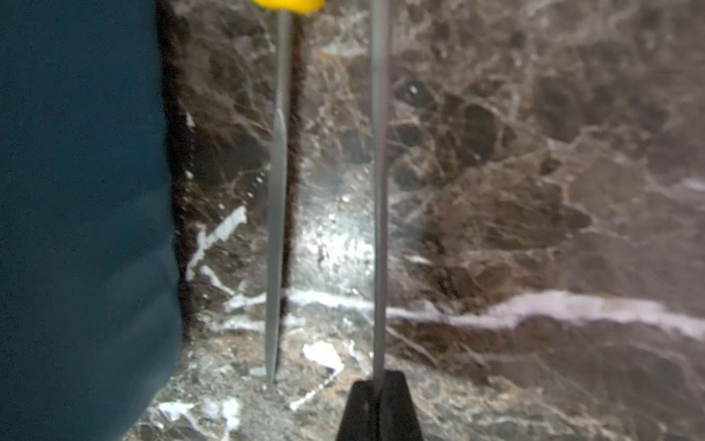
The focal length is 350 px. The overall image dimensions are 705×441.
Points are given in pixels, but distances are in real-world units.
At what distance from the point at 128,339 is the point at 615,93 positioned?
0.130 meters

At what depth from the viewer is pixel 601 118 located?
7.2 cm

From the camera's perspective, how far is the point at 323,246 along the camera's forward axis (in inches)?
4.09

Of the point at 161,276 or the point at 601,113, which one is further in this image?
the point at 161,276

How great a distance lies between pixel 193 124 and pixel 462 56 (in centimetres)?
7.7

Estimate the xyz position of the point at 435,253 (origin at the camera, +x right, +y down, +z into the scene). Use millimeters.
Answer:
(23, 8, 94)

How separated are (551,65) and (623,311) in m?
0.059

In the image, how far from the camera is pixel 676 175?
71 millimetres

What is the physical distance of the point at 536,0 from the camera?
0.068 m

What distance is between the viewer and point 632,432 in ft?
0.310

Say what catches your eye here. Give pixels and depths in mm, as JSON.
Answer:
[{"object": "loose file", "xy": [277, 185], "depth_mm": 100}]

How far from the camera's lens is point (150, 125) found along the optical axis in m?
0.091

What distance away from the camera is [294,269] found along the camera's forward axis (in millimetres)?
110

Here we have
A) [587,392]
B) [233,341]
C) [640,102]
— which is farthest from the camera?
[233,341]

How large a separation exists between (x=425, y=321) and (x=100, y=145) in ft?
0.298

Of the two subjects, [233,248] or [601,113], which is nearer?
[601,113]

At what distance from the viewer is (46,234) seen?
0.224ft

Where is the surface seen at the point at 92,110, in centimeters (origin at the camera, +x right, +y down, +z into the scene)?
(-5.4, -2.1, 7.4)
